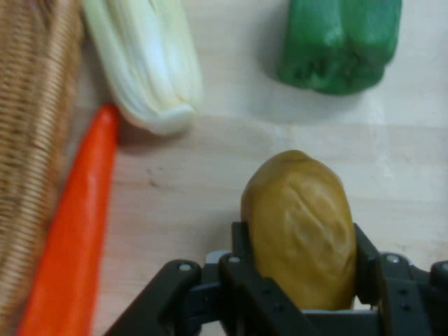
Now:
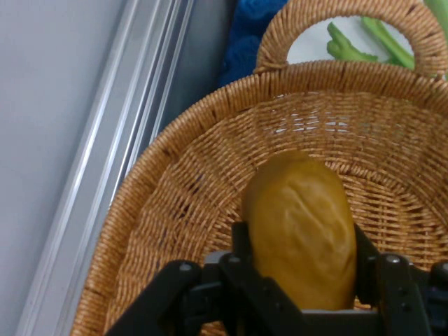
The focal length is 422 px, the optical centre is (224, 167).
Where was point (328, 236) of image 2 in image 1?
moved
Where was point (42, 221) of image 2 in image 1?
out of view
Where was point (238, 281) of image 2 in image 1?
on the gripper
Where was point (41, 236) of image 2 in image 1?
out of view
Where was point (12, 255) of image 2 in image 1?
out of view
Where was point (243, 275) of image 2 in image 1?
on the gripper
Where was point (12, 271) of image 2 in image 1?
out of view
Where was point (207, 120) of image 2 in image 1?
out of view
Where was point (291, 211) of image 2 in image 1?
moved
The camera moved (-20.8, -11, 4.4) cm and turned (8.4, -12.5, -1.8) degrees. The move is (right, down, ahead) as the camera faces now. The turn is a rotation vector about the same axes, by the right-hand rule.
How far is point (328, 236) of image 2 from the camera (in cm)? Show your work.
In image 1: it moved, so can't triangulate
Estimated depth ≈ 14.8 cm
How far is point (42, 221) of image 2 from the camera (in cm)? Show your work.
In image 1: out of view, so can't triangulate
Estimated depth ≈ 37.9 cm
